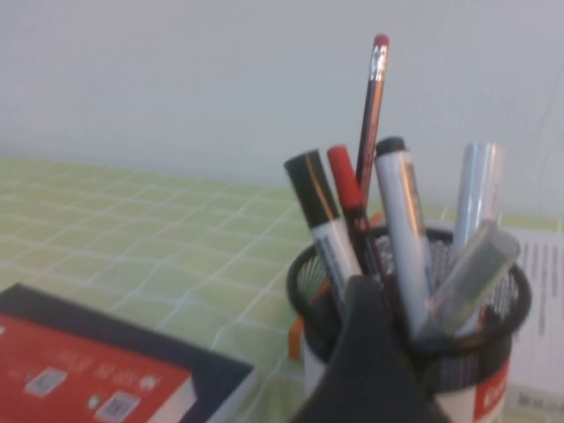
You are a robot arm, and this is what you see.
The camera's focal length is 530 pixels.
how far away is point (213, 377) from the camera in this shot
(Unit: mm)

292

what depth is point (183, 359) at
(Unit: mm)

306

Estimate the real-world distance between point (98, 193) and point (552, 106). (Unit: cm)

48.4

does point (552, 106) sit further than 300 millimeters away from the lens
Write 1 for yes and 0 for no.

1

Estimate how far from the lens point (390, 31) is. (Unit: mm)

497

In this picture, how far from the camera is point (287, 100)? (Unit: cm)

57.4

